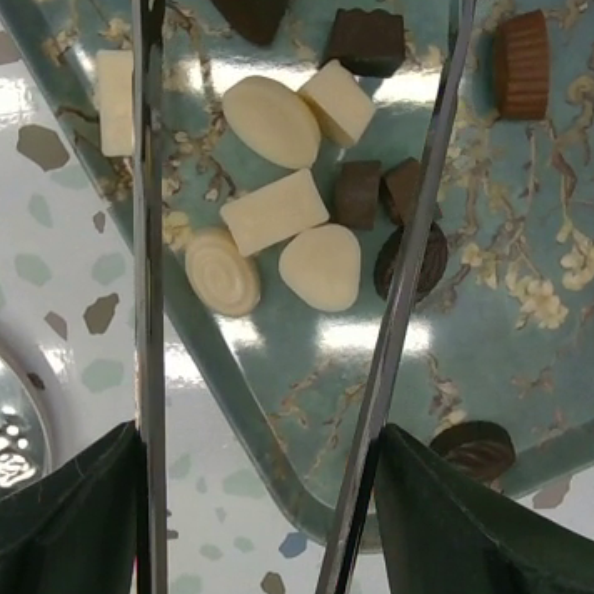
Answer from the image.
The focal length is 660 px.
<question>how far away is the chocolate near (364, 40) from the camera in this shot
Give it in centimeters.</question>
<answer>approximately 21.9 cm</answer>
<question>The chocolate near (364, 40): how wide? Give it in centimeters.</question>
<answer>approximately 2.6 cm</answer>
